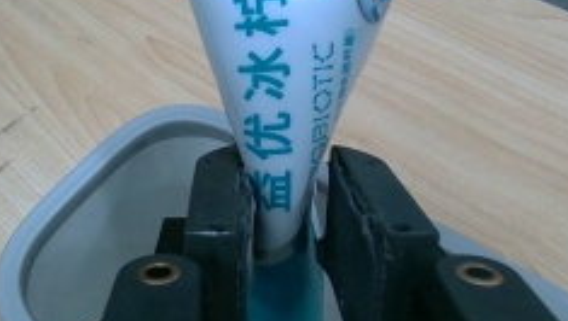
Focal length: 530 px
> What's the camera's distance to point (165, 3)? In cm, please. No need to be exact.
33
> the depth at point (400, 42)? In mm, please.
325
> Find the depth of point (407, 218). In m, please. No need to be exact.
0.08
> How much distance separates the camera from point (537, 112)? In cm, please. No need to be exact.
30
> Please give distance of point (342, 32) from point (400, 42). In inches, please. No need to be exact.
10
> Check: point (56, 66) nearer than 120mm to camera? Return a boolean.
false
